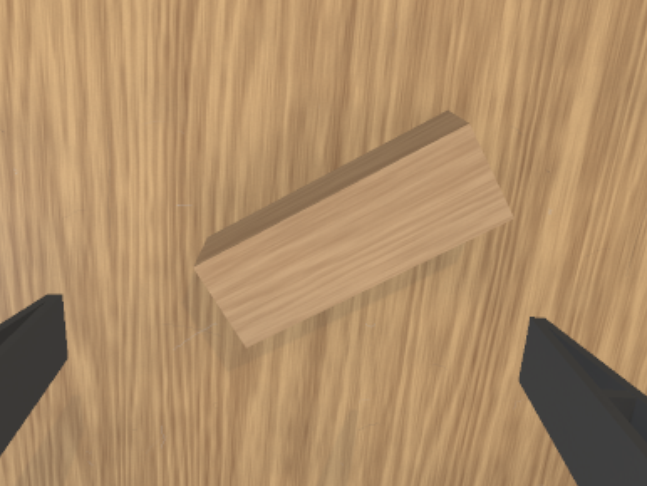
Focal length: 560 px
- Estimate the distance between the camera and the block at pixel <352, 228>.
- 0.179 m
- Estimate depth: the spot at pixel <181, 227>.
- 0.206 m
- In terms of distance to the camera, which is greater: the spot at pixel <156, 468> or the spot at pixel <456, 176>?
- the spot at pixel <156, 468>
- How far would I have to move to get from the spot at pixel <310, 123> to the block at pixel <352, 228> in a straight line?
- 0.042 m
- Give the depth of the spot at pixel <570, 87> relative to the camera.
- 0.191 m
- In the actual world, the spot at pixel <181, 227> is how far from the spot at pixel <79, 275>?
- 0.046 m
